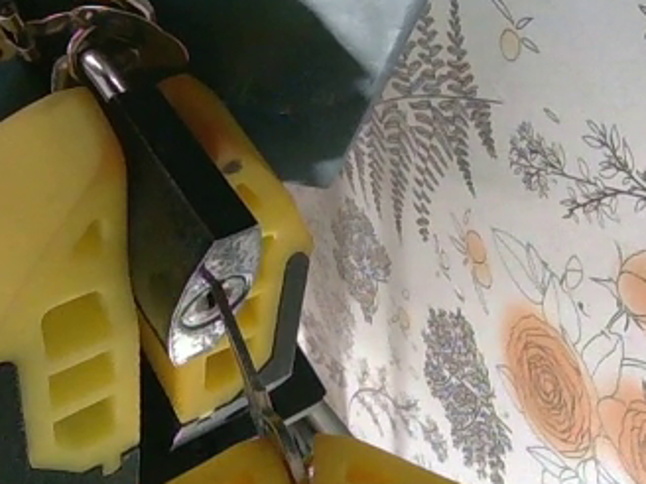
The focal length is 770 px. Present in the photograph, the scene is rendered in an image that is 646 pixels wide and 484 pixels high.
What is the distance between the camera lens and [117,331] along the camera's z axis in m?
0.11

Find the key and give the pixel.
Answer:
[255,394]

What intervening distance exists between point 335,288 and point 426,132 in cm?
16.2

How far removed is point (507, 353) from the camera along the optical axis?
229 millimetres

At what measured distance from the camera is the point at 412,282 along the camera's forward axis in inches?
11.31

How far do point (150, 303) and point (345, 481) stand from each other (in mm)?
42

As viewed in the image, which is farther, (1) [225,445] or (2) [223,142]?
(1) [225,445]

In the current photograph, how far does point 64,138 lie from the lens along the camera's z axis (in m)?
0.10

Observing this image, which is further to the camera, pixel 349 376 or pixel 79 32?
pixel 349 376

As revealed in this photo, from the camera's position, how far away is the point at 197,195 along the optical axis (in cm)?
9.7

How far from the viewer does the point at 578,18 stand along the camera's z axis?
6.24 inches

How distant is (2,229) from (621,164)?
4.70 inches

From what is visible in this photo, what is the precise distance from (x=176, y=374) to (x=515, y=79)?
11.3 centimetres

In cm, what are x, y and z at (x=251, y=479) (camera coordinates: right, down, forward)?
(-0.8, 2.5, 8.2)

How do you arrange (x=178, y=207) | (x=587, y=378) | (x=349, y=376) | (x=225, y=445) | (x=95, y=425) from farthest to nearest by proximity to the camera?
(x=349, y=376) → (x=587, y=378) → (x=225, y=445) → (x=95, y=425) → (x=178, y=207)

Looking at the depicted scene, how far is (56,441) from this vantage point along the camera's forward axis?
12.0 cm

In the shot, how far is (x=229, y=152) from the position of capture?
0.11 meters

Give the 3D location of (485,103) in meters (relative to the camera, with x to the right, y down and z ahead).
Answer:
(0.043, -0.037, 0.203)

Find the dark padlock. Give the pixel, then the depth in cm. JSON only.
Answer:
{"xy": [170, 217], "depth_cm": 9.9}
